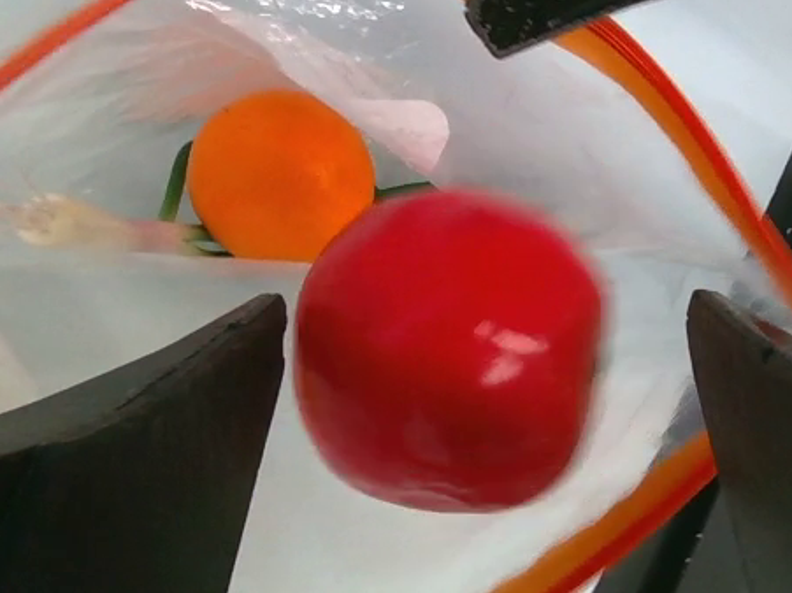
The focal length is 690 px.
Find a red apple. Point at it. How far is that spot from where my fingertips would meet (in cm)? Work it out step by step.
Where the fingertips would meet: pixel (483, 298), depth: about 14.9 cm
Red apple: pixel (448, 348), depth: about 12.7 cm
Ahead = object depth - fingertip depth = 12.7 - 14.9 = -2.2 cm
Right of the fingertips: about -0.6 cm
Down from the fingertips: about 0.7 cm
Total distance = sqrt(ahead^2 + right^2 + down^2) = sqrt((-2.2)^2 + (-0.6)^2 + 0.7^2) = 2.4 cm
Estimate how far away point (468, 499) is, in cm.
13.1
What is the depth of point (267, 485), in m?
0.314
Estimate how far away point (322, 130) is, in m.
0.279
